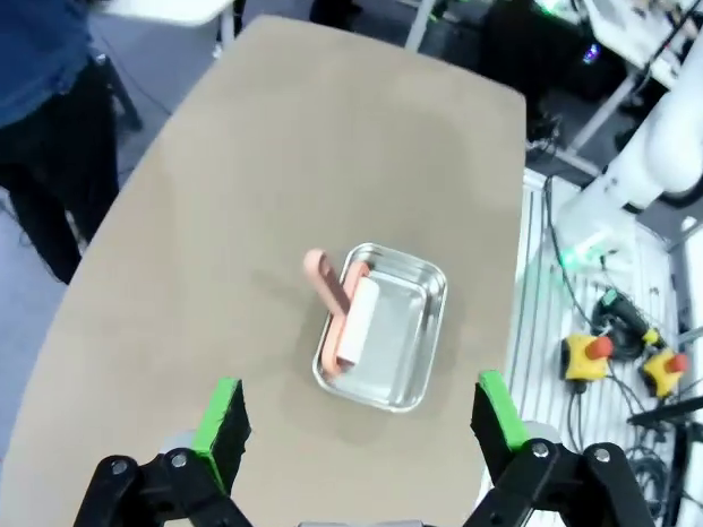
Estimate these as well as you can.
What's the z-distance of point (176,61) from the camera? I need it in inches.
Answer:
That's 70.6 in.
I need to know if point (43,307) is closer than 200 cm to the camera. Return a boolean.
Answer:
True
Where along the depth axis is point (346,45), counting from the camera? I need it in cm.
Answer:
Around 74.6 cm.
